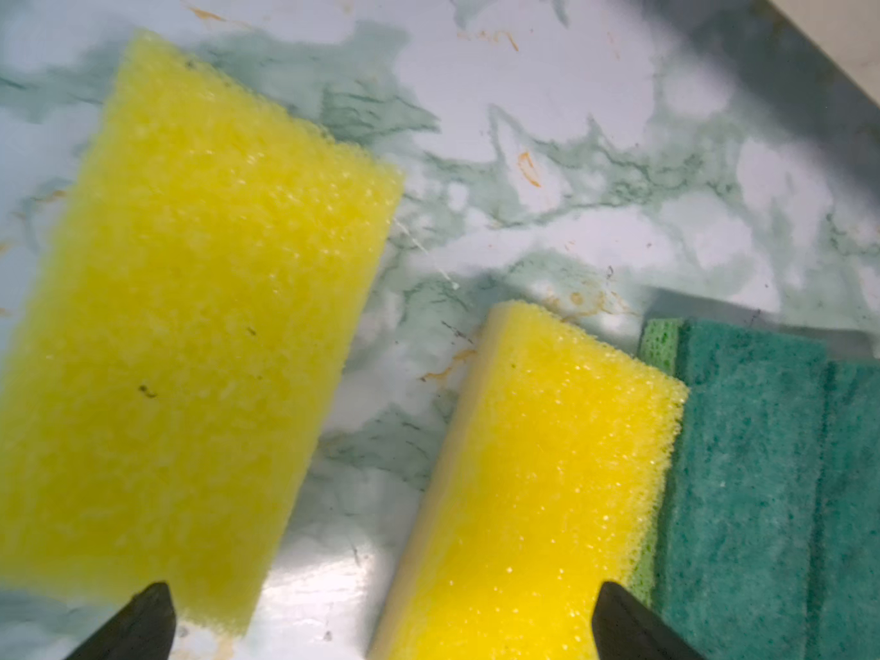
Q1. To keep the green sponge seen at <878, 474> from colliding with the yellow sponge seen at <544, 490>, which sideways direction in the image should it not be moved, left or right?
A1. left

Q2. To separate the yellow sponge seen at <544, 490> from the green sponge seen at <878, 474> by inserting the gripper between them, on which side of the yellow sponge seen at <544, 490> does it enter in the image, right or left?
A2. right

